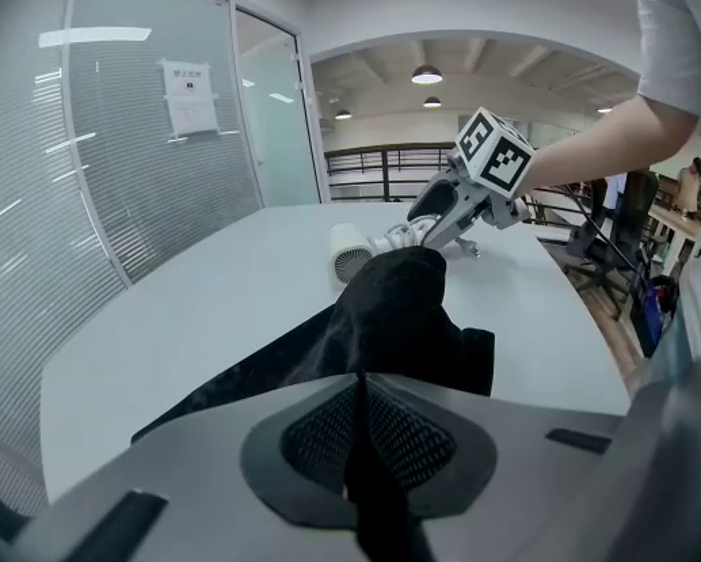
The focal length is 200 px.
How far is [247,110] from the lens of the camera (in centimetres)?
106.3

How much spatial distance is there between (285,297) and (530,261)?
0.426 meters

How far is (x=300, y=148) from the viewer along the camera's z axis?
1.788 m

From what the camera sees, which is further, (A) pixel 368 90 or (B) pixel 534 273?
(A) pixel 368 90

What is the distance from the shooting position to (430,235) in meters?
0.274

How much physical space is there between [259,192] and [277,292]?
1.361 metres

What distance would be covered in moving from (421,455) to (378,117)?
16.985ft

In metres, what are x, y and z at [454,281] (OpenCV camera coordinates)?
(0.154, 0.002, 0.279)

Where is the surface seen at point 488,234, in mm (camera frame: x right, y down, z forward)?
(306, -103, 389)

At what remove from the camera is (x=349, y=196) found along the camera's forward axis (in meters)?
2.917

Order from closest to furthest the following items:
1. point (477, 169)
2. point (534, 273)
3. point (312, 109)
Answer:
point (477, 169)
point (534, 273)
point (312, 109)

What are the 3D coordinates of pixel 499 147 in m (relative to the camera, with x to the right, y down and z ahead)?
(0.157, -0.141, 0.160)

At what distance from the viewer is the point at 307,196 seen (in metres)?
2.057

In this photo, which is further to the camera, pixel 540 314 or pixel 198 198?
pixel 198 198

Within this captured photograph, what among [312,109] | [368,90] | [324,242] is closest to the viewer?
[324,242]

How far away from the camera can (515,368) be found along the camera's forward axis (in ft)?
0.515

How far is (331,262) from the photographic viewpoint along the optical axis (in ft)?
0.904

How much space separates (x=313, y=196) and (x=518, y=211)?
218.0cm

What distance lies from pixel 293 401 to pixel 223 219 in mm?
1381

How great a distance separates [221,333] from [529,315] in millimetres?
402

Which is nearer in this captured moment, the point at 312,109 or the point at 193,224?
the point at 193,224

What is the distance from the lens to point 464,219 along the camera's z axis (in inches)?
9.50

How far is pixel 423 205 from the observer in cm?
30.6
